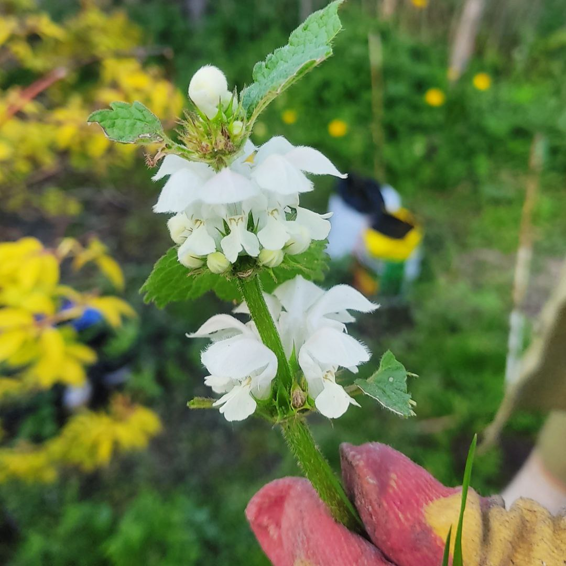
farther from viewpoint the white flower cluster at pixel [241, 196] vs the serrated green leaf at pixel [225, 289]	The serrated green leaf.
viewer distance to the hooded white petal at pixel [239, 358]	178 millimeters.
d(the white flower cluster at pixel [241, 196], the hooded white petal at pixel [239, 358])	40 millimeters.
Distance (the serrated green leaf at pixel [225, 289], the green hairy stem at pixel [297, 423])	40 millimeters.
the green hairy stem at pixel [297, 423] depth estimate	189 millimeters.
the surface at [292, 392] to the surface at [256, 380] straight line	9 millimeters.
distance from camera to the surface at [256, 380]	184 millimeters.
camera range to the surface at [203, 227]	171 millimeters.
